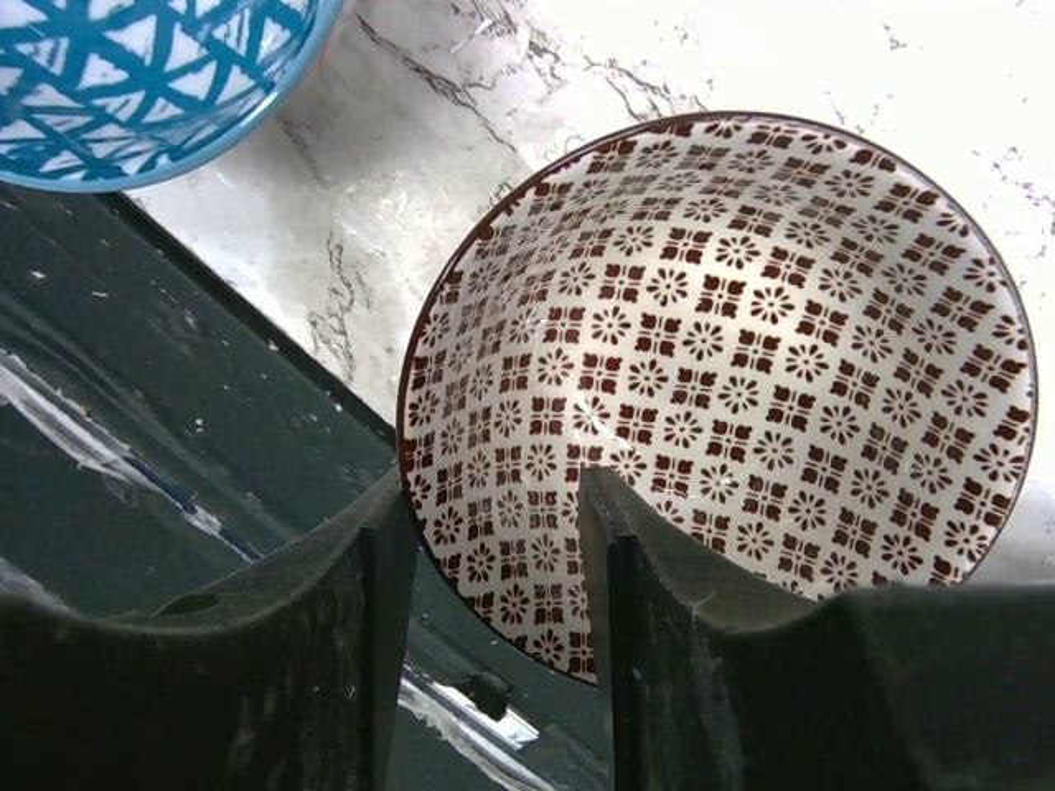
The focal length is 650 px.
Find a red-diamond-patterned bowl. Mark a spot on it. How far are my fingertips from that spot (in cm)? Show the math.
Where the fingertips would meet: at (500, 478), depth: about 14.9 cm
Red-diamond-patterned bowl: at (734, 308), depth: about 15.7 cm
Forward = object depth - fingertip depth = 15.7 - 14.9 = 0.8 cm
Right of the fingertips: about 5.6 cm
Down from the fingertips: about -4.0 cm
Total distance = sqrt(forward^2 + right^2 + down^2) = sqrt(0.8^2 + 5.6^2 + (-4.0)^2) = 6.9 cm
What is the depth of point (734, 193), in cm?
12.7
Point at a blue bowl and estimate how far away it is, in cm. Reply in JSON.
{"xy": [122, 91], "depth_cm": 14.2}
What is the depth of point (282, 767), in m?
0.065
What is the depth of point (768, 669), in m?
0.043
